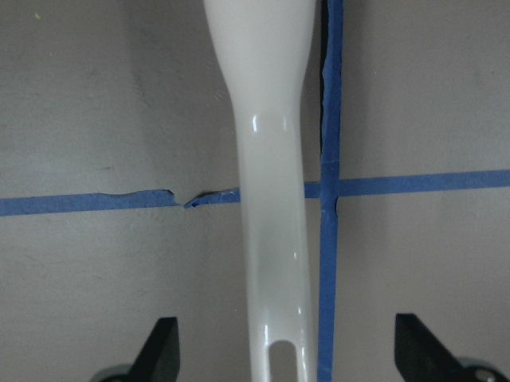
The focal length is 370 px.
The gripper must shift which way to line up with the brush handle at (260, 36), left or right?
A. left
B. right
A
